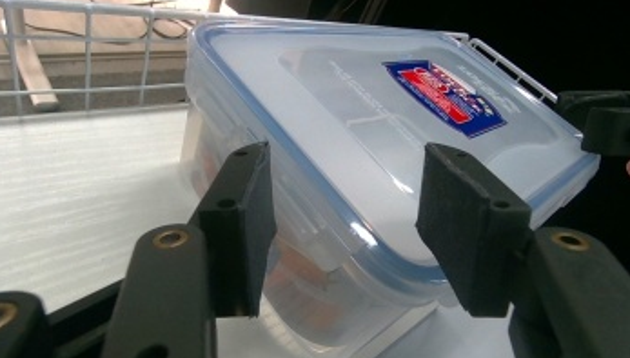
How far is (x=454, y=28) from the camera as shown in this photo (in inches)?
51.56

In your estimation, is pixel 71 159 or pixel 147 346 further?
pixel 71 159

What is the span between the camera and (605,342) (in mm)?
52

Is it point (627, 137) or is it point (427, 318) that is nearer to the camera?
point (627, 137)

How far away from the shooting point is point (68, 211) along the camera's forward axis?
0.36 m

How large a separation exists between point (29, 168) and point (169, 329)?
1.348ft

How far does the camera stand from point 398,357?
38.8 cm

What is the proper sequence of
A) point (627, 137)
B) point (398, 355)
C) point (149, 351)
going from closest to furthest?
point (149, 351) < point (627, 137) < point (398, 355)

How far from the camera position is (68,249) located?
33.7cm

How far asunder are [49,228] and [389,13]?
1.39 m

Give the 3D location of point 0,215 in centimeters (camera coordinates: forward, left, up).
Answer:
(33.7, 26.7, -3.1)

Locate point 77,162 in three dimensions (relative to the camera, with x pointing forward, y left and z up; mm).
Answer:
(404, 242, 17)

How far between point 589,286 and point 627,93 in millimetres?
236

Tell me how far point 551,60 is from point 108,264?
4.011 feet

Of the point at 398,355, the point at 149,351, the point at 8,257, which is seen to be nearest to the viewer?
the point at 149,351

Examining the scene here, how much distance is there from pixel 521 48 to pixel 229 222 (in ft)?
4.34

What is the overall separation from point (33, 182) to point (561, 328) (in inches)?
17.05

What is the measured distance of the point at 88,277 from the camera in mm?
327

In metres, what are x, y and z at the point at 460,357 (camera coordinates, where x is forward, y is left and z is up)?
(0.417, -0.157, -0.192)

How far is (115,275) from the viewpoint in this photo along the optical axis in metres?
0.34

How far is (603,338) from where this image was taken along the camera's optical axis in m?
0.05

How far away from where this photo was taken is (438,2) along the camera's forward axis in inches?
52.03

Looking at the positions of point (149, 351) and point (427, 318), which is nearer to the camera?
point (149, 351)
